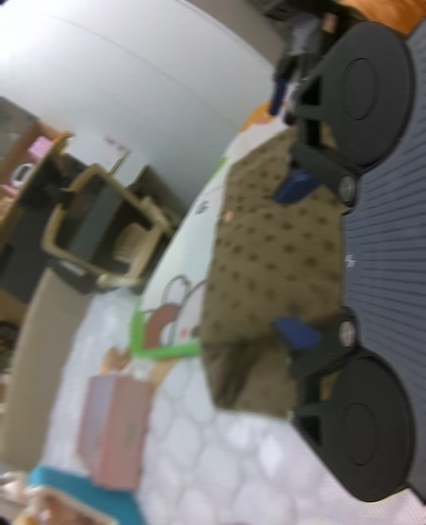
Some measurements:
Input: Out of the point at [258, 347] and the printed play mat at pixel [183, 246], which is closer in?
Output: the point at [258, 347]
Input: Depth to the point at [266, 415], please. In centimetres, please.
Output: 18.1 cm
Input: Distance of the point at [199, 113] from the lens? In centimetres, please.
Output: 104.7 cm
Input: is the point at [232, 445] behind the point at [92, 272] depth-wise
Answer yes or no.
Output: no
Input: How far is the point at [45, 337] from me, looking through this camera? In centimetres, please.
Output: 105.9 cm
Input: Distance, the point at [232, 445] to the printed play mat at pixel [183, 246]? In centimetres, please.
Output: 32.2 cm
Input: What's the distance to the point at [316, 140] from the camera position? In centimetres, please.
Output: 8.6 cm
